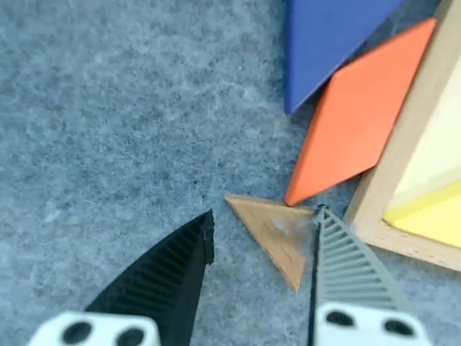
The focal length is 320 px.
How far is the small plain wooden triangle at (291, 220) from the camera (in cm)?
12.9
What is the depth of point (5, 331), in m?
0.14
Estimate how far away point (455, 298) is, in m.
0.14
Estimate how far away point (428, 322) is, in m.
0.14
